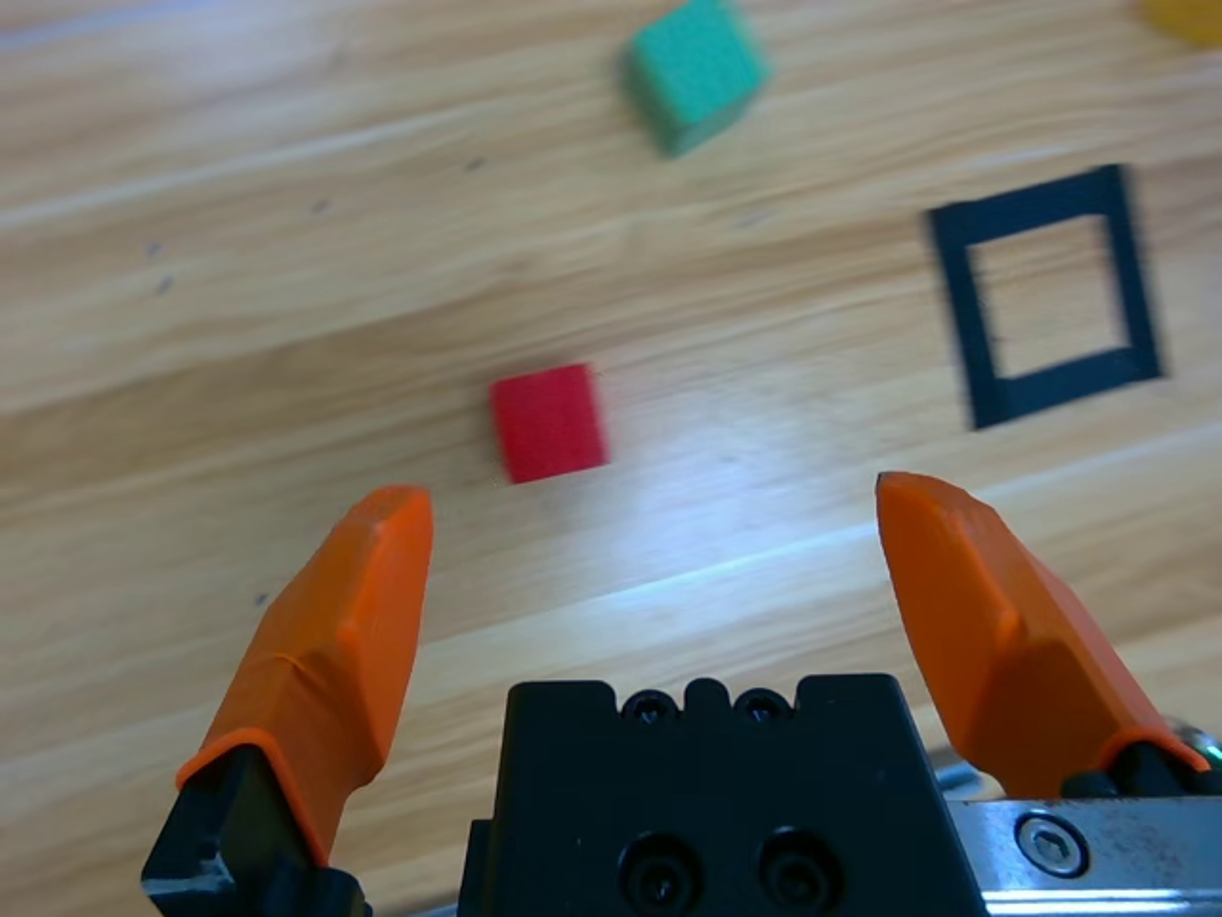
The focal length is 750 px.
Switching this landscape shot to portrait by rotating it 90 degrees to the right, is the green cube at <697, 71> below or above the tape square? above
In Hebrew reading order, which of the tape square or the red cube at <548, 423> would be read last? the red cube
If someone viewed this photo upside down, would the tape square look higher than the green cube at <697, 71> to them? yes
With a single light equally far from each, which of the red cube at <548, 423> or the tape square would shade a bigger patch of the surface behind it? the tape square
